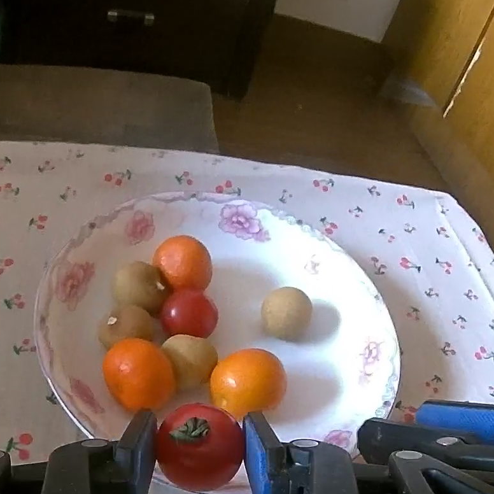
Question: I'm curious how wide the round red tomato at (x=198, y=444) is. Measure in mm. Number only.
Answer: 27

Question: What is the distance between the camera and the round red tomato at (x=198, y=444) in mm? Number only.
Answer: 139

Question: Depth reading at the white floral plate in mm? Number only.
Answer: 251

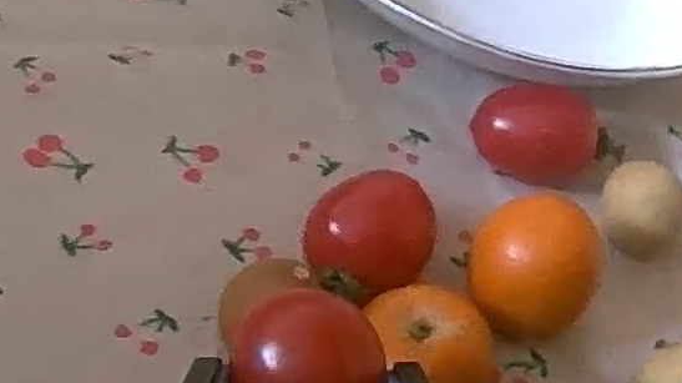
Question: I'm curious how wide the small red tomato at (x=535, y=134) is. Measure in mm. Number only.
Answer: 34

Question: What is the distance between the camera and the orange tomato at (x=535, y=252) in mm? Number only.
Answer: 216

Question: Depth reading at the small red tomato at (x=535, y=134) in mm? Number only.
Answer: 256

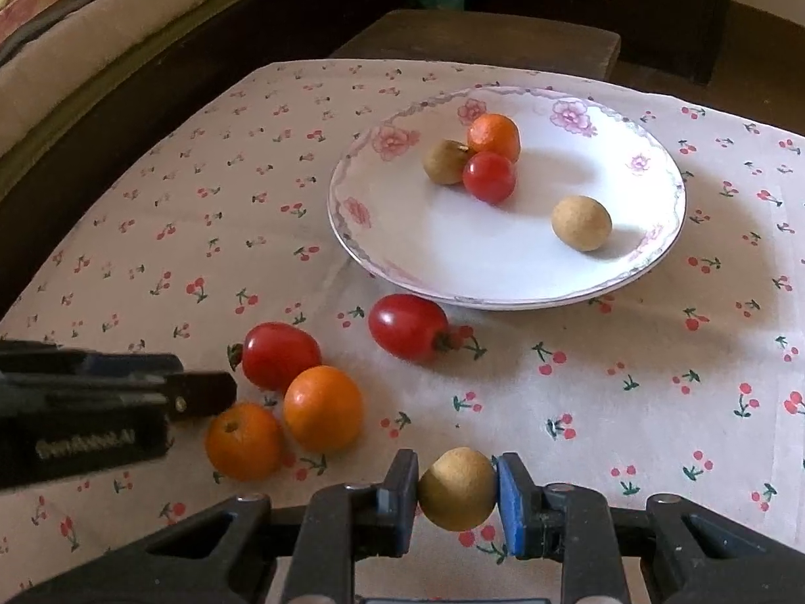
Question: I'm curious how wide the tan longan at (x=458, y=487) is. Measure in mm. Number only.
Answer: 23

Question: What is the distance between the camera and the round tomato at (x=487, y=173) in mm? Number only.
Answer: 248

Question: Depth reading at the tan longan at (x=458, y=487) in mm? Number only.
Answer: 125

